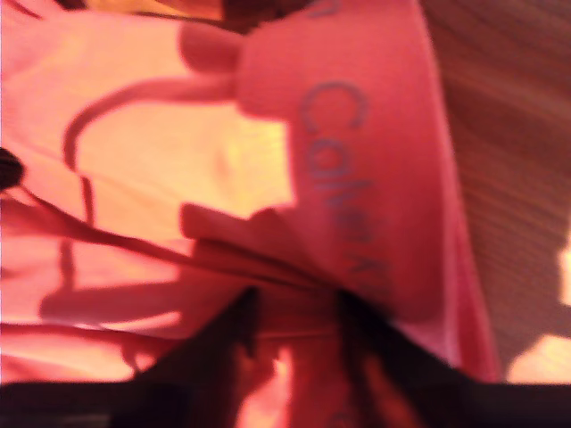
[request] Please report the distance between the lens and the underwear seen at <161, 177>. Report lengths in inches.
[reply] 5.5
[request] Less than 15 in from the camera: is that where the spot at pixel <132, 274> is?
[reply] yep
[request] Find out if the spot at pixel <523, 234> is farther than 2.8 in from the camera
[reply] yep
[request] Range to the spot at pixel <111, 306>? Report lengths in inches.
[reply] 6.1
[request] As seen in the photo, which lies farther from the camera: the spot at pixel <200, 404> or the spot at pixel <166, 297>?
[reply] spot at pixel <166, 297>
